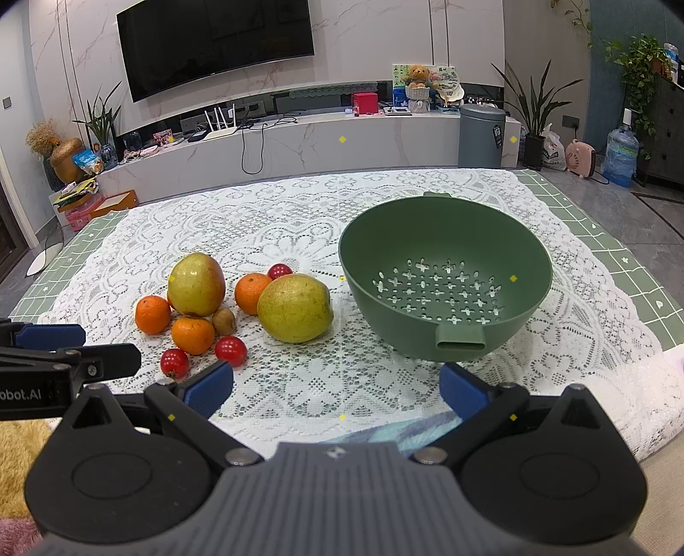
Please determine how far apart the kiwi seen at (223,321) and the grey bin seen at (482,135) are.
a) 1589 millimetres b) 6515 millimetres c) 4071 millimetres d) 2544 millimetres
a
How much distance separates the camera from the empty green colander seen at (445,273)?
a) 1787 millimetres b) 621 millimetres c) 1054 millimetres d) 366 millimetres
d
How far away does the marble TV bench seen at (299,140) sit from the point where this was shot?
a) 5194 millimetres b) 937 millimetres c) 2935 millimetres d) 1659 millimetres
d
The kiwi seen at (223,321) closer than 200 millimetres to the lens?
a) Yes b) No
b
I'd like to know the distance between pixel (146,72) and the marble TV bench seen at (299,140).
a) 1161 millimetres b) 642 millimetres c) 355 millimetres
a
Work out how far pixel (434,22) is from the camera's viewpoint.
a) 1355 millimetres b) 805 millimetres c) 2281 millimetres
a
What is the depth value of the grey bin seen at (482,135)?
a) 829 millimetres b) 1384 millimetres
b
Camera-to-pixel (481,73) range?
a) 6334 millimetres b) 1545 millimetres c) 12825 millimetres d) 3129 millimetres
b
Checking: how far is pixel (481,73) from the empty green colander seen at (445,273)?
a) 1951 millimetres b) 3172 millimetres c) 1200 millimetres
a
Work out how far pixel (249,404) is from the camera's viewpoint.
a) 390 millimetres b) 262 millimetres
b
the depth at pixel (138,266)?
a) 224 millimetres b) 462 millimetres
b
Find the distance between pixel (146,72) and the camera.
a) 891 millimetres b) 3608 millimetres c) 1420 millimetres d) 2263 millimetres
c
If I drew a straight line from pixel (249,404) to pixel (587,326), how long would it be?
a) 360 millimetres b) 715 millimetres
a
